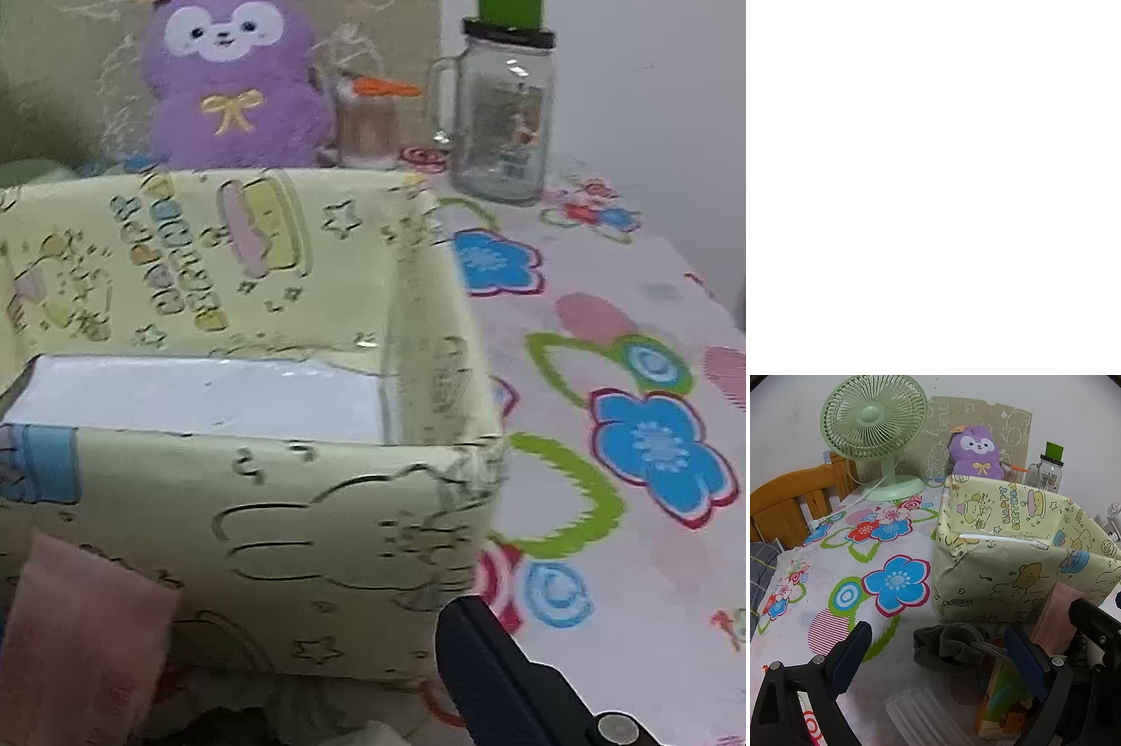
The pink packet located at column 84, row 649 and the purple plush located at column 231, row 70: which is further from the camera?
The purple plush.
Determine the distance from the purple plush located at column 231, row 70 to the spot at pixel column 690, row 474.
Around 39.2 centimetres.
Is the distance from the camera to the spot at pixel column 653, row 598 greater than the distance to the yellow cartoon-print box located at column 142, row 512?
Yes.
